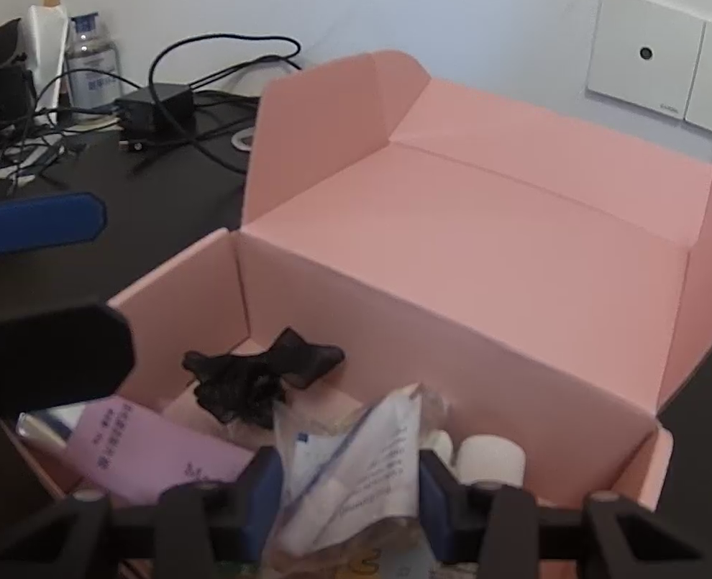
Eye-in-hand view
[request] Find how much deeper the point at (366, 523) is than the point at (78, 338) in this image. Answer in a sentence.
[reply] The point at (366, 523) sits 3.7 cm further back.
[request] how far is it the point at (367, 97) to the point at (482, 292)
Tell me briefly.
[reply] Straight line: 12.3 cm.
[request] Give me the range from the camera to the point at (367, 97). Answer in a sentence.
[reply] The camera is 24.7 cm from the point at (367, 97).
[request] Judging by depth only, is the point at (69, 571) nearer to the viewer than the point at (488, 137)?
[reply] yes
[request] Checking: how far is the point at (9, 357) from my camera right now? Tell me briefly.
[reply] Estimated at 7.3 cm.
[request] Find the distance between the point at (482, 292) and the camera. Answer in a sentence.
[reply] It's about 17.5 cm away.
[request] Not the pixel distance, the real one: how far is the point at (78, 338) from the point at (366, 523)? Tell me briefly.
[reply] roughly 7.7 cm
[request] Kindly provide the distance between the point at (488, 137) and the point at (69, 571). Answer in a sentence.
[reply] It comes to 26.0 cm.
